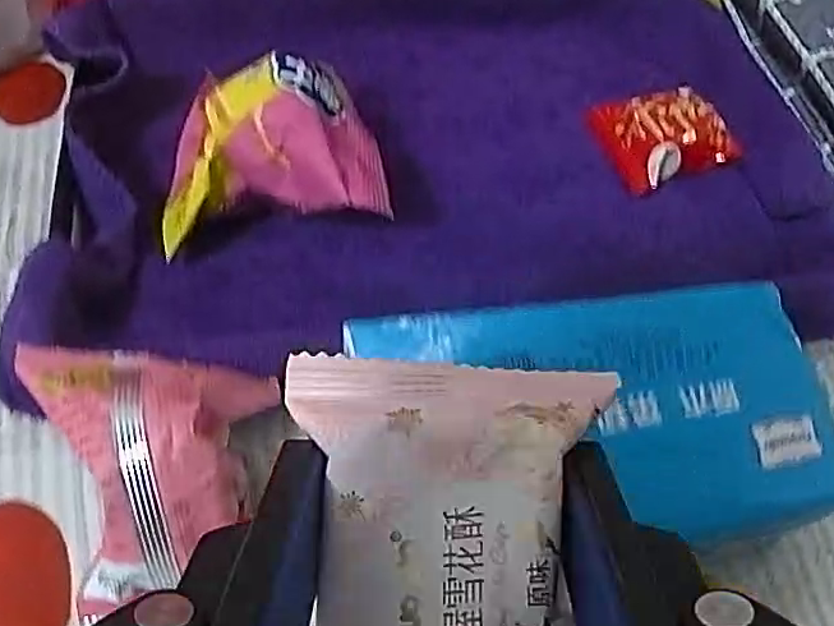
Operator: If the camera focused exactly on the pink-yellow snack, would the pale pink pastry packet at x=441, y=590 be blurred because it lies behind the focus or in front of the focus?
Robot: In front of the focus.
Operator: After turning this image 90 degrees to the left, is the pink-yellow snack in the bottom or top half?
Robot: Bottom.
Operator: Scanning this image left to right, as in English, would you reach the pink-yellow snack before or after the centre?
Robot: Before.
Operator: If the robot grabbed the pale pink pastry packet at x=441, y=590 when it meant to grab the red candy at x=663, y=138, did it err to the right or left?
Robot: Left.
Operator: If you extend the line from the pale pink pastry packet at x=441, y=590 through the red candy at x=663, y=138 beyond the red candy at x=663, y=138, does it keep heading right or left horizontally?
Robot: Right.
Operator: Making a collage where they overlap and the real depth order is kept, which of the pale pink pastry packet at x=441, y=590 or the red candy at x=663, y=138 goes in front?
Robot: The pale pink pastry packet.
